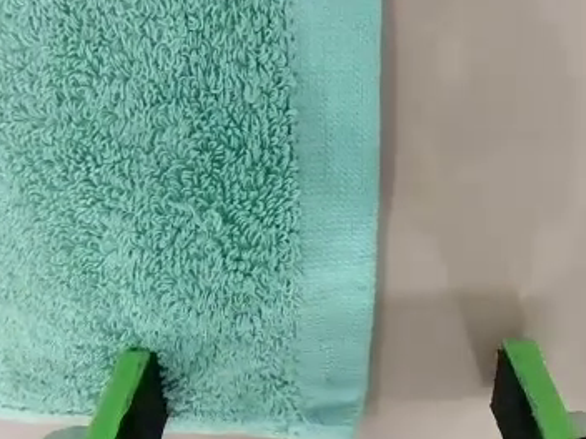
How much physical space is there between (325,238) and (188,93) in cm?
4.3

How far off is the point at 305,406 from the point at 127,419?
51mm

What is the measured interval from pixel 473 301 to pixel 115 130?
0.089 meters

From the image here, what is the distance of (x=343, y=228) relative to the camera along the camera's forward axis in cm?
13.0

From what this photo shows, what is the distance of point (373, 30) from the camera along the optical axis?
113mm

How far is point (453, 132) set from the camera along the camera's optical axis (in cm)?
12.1

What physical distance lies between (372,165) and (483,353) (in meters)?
0.058

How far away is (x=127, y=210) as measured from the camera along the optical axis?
130 mm

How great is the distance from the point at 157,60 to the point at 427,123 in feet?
0.185

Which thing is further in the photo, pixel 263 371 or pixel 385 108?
pixel 263 371

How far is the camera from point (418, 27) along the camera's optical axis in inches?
4.41

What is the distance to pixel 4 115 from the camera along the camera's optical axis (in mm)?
122

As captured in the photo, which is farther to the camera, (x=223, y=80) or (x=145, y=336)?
(x=145, y=336)

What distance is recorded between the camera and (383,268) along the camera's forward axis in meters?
0.134

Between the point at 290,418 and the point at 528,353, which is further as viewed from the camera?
the point at 290,418

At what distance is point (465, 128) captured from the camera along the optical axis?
120 mm

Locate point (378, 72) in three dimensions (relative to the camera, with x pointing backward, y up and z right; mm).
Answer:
(-116, 29, 17)

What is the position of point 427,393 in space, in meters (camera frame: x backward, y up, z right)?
(-0.149, -0.045, 0.034)

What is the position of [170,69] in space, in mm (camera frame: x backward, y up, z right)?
(-117, 30, -25)

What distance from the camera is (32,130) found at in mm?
123

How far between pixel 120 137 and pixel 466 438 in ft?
0.391
